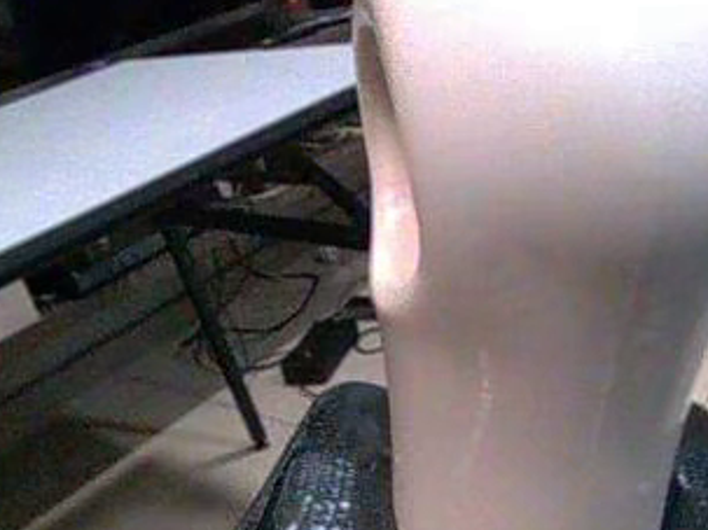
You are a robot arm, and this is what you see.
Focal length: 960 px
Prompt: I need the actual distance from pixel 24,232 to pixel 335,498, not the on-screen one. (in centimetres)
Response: 78.1

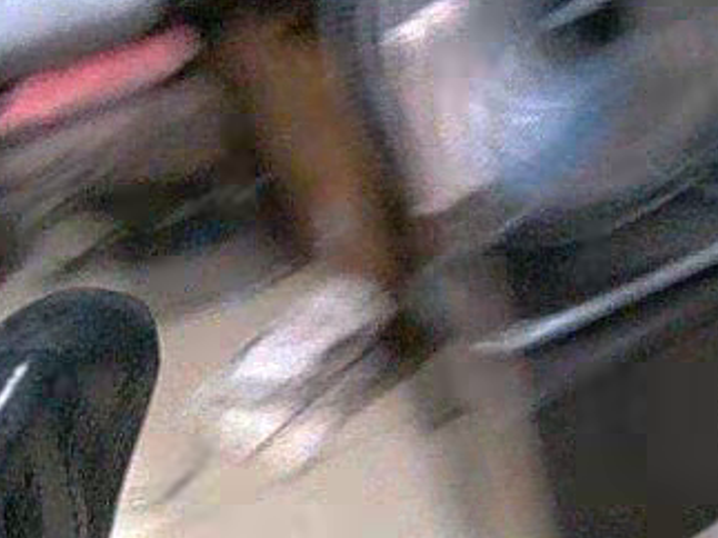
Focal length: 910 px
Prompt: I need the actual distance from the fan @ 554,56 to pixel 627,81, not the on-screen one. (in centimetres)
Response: 8.6

